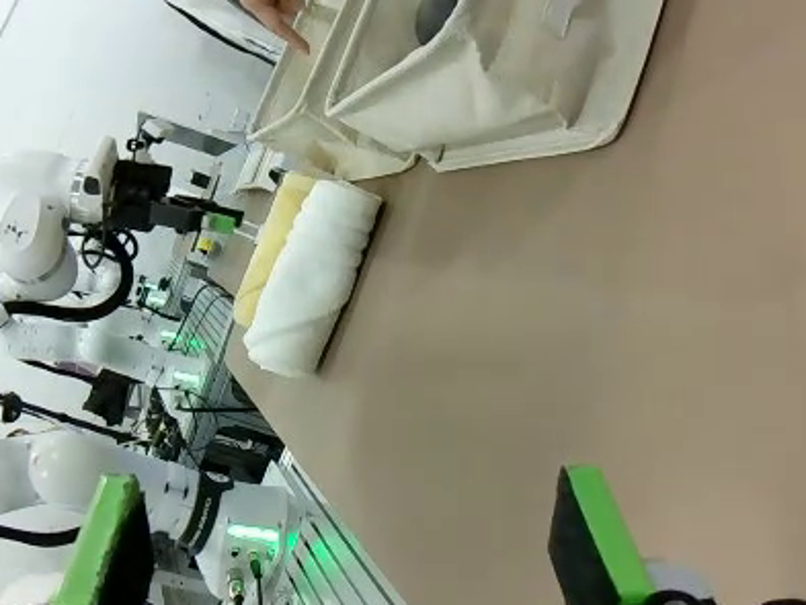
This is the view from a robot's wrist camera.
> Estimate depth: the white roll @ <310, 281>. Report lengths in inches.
Its depth is about 29.4 in.
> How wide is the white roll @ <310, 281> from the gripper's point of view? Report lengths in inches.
I'd put it at 3.2 in.
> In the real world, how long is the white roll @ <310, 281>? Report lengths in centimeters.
20.7 cm, roughly.
